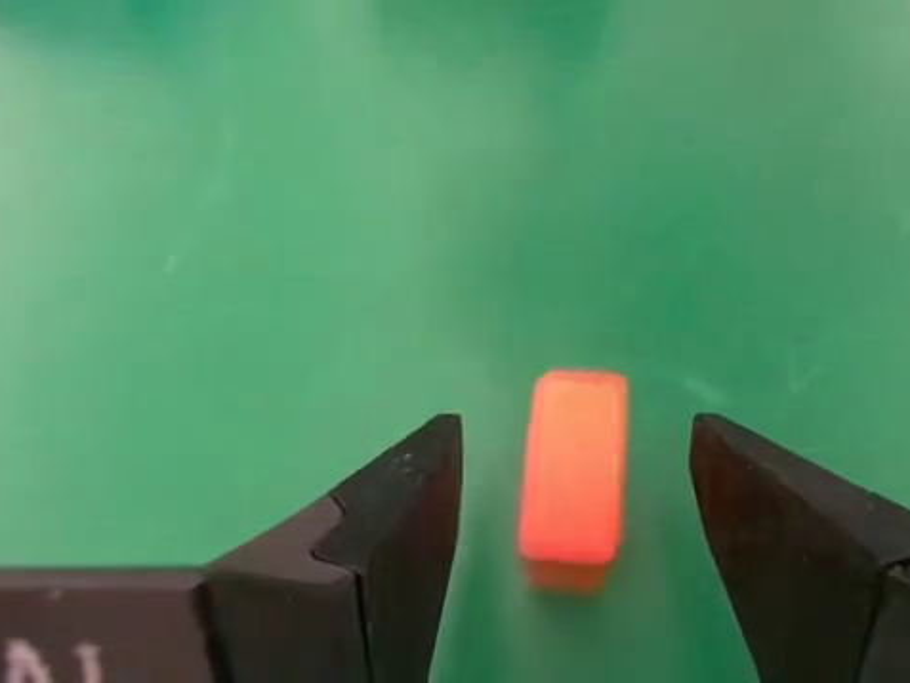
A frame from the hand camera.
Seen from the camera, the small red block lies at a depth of 0.10m.
